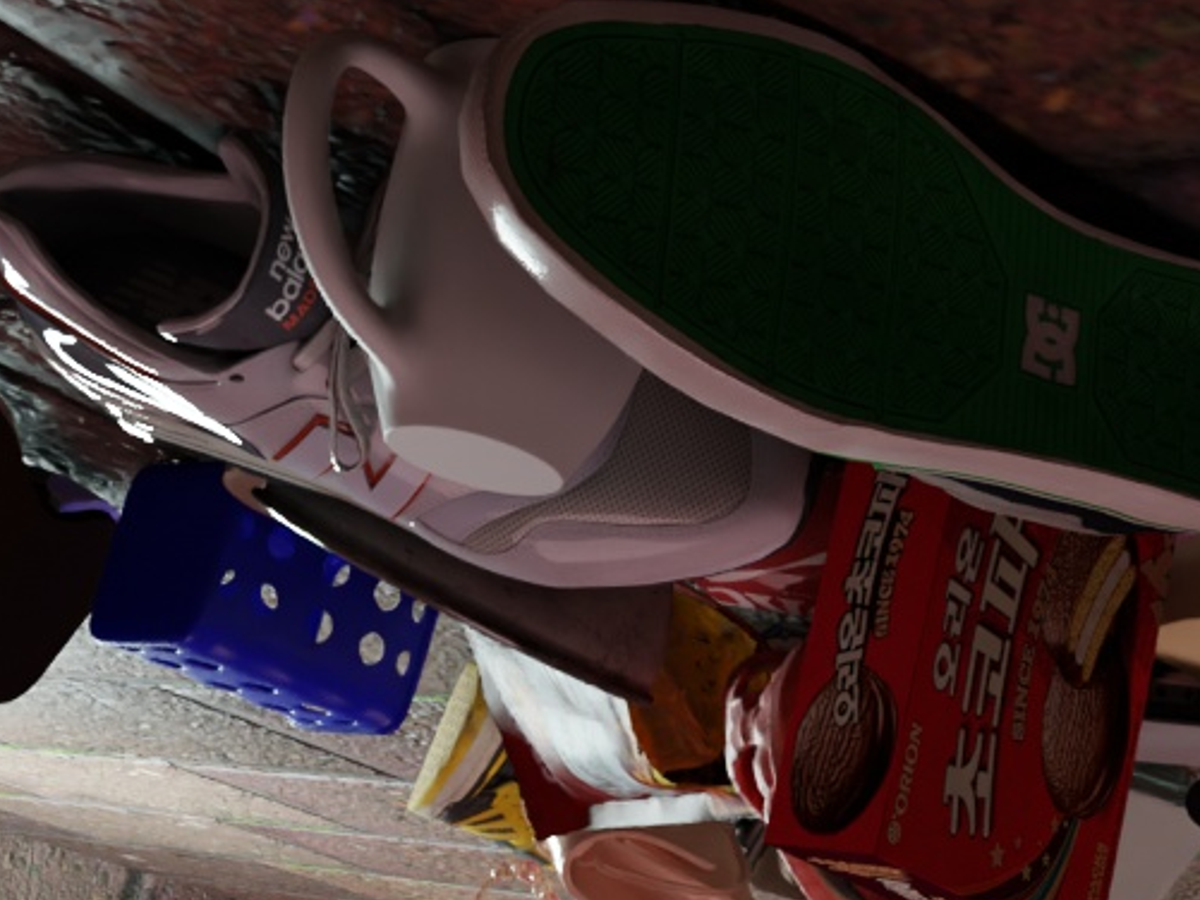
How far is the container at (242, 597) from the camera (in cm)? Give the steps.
Edge pixels: (114, 531), (424, 665)
True size ≈ 14.4 cm
Size in the image = √((424 - 114)² + (665 - 531)²) = 338 px
Focal length ≈ 2200 px
Depth = focal length · true size / size in the image = 2200 · 14.4 / 338 = 93.7 cm
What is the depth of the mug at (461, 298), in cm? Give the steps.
Edge pixels: (338, 43), (552, 495)
True size ≈ 11.6 cm
Size in the image = √((552 - 338)² + (495 - 43)²) = 500 px
Depth = focal length · true size / size in the image = 2200 · 11.6 / 500 = 51.0 cm
